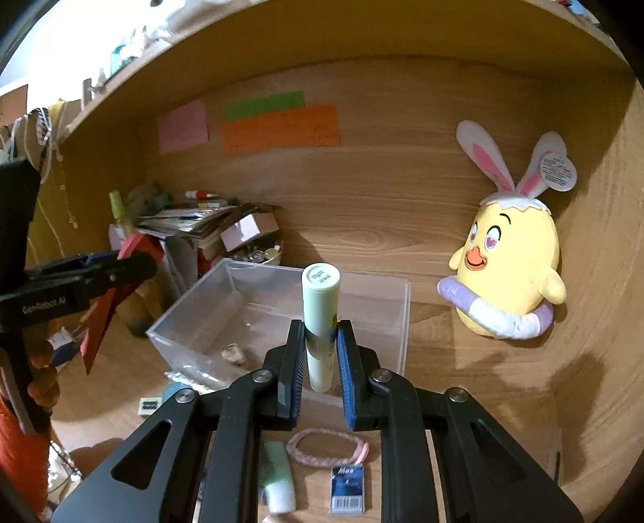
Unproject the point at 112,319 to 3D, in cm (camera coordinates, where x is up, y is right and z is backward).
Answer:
(-10.2, -39.8, -35.4)

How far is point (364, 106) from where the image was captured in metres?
0.290

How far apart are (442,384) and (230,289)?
316mm

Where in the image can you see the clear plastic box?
[193,310]

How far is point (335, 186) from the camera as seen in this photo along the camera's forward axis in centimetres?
36.9

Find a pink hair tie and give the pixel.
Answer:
(326, 447)

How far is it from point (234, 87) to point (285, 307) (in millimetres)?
372

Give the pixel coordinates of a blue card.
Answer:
(348,489)

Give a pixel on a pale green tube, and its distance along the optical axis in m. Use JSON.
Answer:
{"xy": [320, 310], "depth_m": 0.103}

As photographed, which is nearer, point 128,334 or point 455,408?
point 455,408

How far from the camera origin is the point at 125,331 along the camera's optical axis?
0.328m

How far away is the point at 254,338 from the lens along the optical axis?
314 millimetres

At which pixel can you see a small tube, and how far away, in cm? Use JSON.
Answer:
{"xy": [278, 479], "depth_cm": 14.9}

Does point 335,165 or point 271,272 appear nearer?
point 271,272

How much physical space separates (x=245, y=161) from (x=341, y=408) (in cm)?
39.0

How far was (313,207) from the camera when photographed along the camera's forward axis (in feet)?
1.306

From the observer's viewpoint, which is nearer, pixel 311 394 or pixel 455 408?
pixel 455 408

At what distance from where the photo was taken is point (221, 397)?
71mm

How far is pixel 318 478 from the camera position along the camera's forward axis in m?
0.159

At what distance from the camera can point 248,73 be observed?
28.1 cm

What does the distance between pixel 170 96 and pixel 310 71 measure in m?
0.250

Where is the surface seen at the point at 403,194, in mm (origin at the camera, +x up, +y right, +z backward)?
(108, 127, -342)

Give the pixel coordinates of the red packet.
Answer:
[103, 318]
